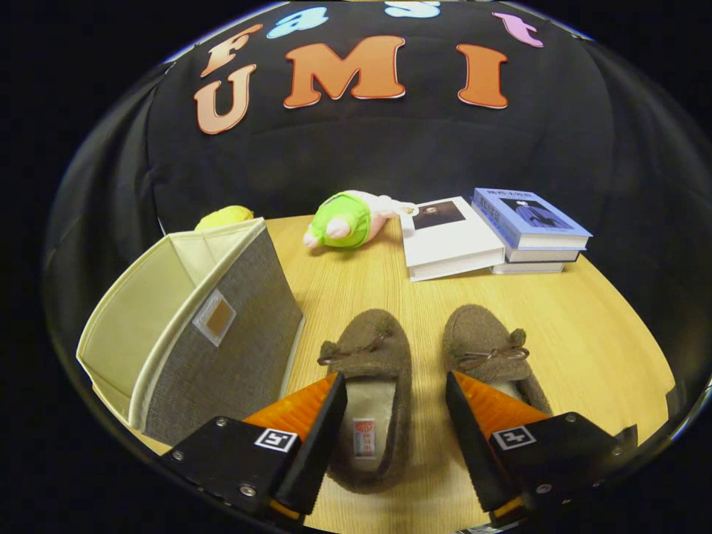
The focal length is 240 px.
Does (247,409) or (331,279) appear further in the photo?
(331,279)

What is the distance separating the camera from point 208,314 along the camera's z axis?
0.15 metres

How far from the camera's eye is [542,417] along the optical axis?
0.06 meters

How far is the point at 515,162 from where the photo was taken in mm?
565

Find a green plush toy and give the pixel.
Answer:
(342,219)

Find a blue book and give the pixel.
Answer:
(532, 222)

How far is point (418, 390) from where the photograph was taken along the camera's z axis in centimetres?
21.5

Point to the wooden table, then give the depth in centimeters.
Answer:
[584, 334], 21.0 centimeters

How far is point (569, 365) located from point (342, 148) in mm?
751

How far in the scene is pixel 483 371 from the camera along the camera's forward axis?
0.16 m

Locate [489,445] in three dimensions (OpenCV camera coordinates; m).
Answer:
(0.044, 0.074, 0.054)

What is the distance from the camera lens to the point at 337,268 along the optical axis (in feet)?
1.48

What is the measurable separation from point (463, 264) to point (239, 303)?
1.061 ft

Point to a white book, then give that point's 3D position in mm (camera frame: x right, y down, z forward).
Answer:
[450, 240], at (158, -53, 387)

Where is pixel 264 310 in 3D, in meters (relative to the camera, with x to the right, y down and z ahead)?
(-0.095, 0.049, 0.233)

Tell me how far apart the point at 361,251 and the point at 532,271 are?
337 millimetres

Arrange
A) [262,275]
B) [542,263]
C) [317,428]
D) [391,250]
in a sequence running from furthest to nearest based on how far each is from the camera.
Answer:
[391,250] → [542,263] → [262,275] → [317,428]

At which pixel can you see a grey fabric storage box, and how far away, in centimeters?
(231, 349), 16.8 centimeters

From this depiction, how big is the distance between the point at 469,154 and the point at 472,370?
0.68m

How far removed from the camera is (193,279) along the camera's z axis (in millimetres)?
308

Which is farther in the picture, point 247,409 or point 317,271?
point 317,271

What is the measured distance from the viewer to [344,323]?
1.063 feet
